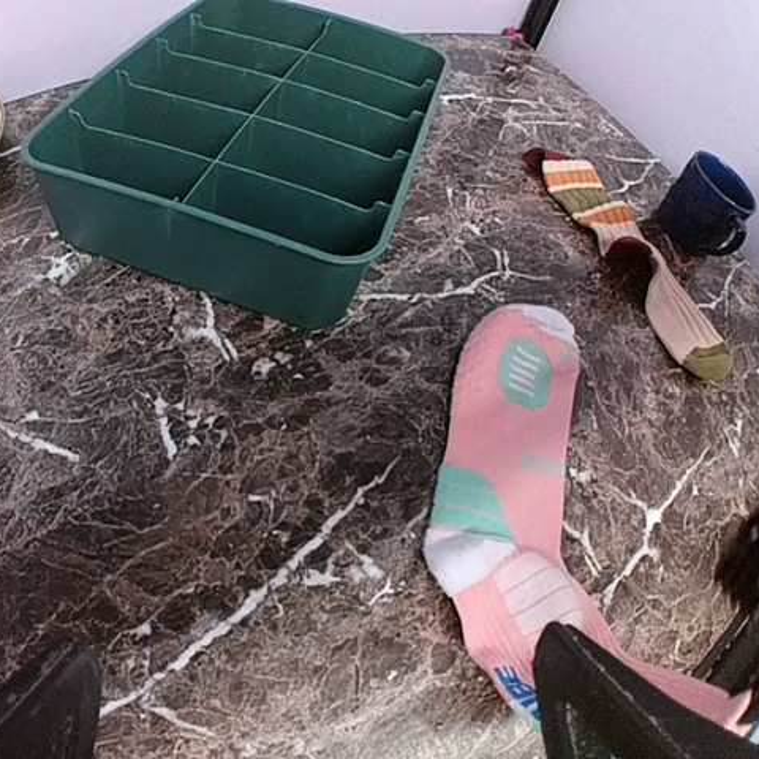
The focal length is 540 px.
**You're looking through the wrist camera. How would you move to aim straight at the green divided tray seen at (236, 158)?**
left: 5.1 centimeters; up: 8.5 centimeters

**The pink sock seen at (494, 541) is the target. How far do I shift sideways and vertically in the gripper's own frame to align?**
right: 10.1 centimeters; down: 10.7 centimeters

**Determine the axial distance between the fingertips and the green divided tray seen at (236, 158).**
31.4 centimeters

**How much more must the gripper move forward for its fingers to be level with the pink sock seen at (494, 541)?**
15.8 centimeters

